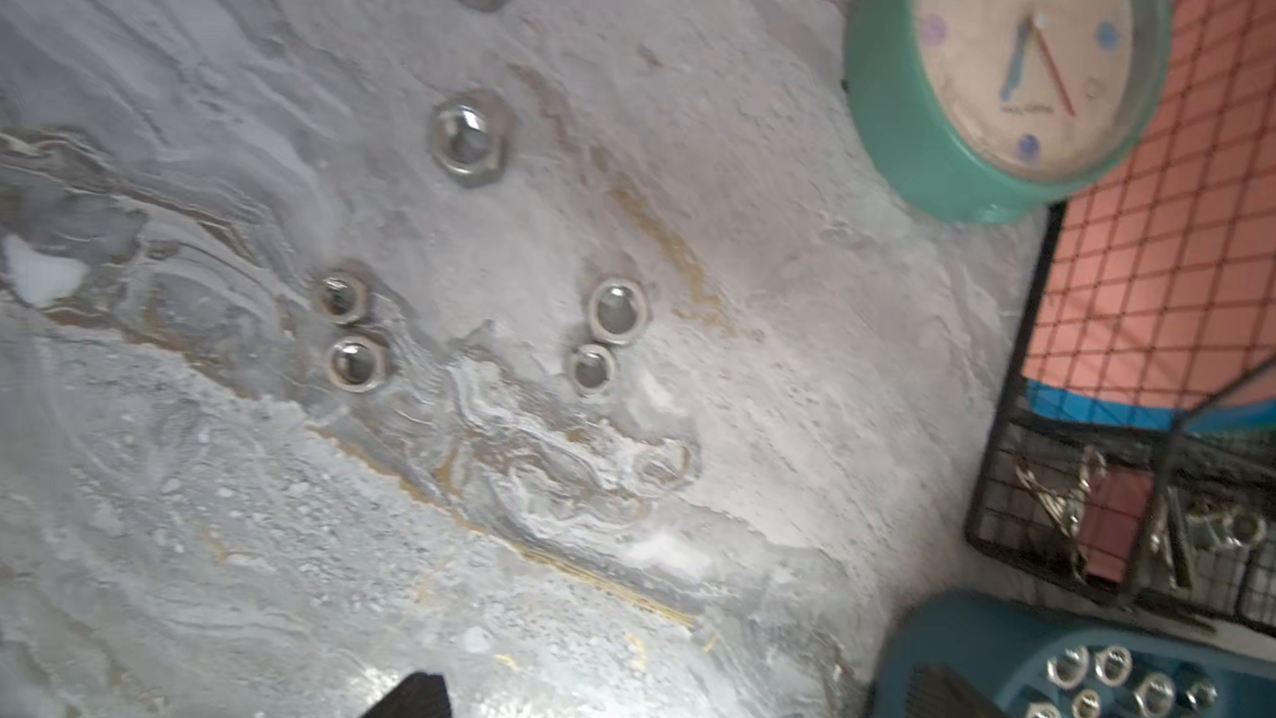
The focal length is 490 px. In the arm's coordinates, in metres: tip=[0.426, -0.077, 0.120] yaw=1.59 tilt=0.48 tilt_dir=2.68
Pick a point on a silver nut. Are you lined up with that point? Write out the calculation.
Silver nut: pixel (469, 121)
Going straight down, the gripper lands at: (617, 530)
Offset right in the picture: about -0.051 m
Offset up in the picture: about 0.142 m
Picture right, in the arm's axes = (cos(yaw), sin(yaw)) = (cos(1.59), sin(1.59)) = (-0.019, 1.000)
Picture up, in the arm's axes = (-sin(yaw), cos(yaw)) = (-1.000, -0.019)
Move = offset right * picture right + offset up * picture up = -0.051 * (-0.019, 1.000) + 0.142 * (-1.000, -0.019) = (-0.141, -0.054) m
New position = tip + move = (0.426, -0.077) + (-0.141, -0.054) = (0.285, -0.131) m
Distance to move = sqrt((-0.141)^2 + (-0.054)^2) = 0.151 m
Lined up (within 0.02 m)? 0.151 >= 0.02, so no
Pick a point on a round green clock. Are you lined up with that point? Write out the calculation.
Round green clock: pixel (1007, 64)
Going straight down, the gripper lands at: (617, 530)
Offset right in the picture: about 0.145 m
Offset up in the picture: about 0.169 m
Picture right, in the arm's axes = (cos(yaw), sin(yaw)) = (cos(1.59), sin(1.59)) = (-0.019, 1.000)
Picture up, in the arm's axes = (-sin(yaw), cos(yaw)) = (-1.000, -0.019)
Move = offset right * picture right + offset up * picture up = 0.145 * (-0.019, 1.000) + 0.169 * (-1.000, -0.019) = (-0.172, 0.142) m
New position = tip + move = (0.426, -0.077) + (-0.172, 0.142) = (0.254, 0.065) m
Distance to move = sqrt((-0.172)^2 + 0.142^2) = 0.223 m
Lined up (within 0.02 m)? 0.223 >= 0.02, so no
